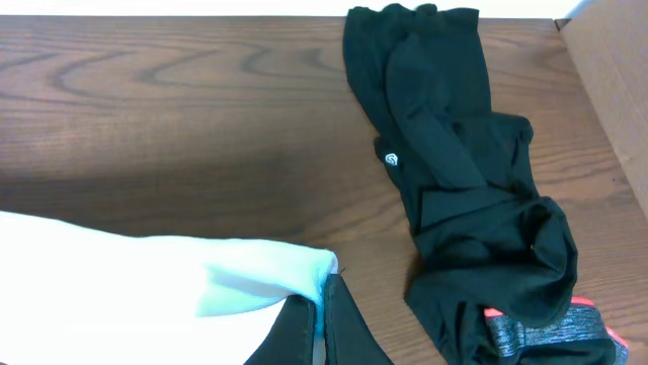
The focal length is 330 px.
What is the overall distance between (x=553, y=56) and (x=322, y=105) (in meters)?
0.42

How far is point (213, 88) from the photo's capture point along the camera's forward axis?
445 mm

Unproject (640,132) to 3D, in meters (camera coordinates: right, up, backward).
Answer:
(0.466, 0.071, -0.475)

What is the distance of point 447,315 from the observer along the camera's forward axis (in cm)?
37.3

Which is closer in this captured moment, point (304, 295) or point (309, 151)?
point (304, 295)

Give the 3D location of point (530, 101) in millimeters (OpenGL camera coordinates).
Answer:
(331, 125, -516)

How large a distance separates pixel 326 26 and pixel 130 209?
380 mm

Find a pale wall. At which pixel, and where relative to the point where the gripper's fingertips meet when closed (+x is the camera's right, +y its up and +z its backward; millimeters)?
[613, 61], offset (453, 220, -410)

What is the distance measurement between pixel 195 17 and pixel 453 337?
0.54 meters

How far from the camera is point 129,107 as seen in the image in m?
0.42

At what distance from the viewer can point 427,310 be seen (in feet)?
1.24

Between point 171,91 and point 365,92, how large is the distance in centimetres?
26.3

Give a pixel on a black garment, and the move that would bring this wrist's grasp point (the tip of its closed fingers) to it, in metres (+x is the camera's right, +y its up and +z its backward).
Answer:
(456, 204), offset (0.162, 0.007, -0.297)

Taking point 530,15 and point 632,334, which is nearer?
point 632,334

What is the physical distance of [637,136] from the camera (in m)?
0.48

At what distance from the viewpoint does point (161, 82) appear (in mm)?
437

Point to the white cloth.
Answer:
(153, 284)

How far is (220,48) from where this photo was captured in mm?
468

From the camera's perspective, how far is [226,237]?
15.05 inches

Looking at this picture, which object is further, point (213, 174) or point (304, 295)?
point (213, 174)
